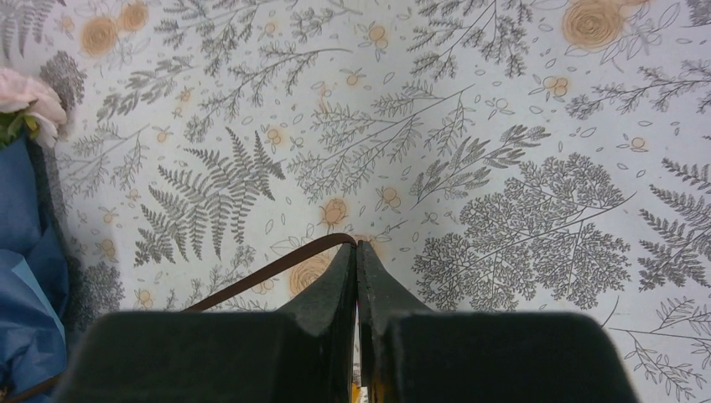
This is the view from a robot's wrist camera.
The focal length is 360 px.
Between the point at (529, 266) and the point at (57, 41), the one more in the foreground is the point at (529, 266).
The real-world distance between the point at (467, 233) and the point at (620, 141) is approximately 0.12 m.
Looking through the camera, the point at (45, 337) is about 0.27 m away.
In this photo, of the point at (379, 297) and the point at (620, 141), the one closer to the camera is the point at (379, 297).
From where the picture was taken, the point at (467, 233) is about 0.26 m away.
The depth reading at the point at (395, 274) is 0.27 m.
